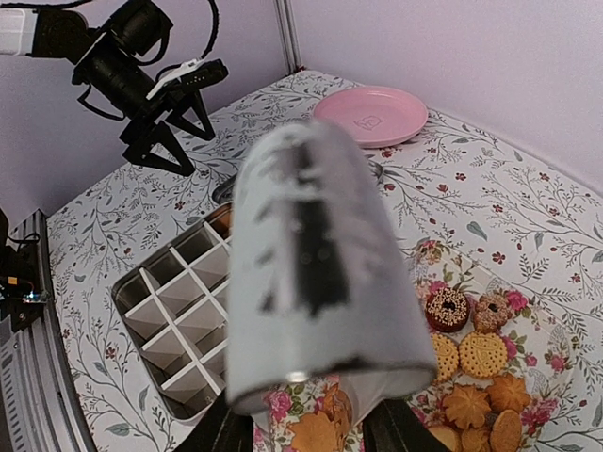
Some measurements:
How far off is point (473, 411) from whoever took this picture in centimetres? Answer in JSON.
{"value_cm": 20.4}
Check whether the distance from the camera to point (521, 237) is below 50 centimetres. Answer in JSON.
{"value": true}
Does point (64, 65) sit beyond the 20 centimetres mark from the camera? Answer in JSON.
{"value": true}
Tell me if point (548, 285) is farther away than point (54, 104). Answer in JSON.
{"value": false}
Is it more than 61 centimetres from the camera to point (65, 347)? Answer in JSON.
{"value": false}
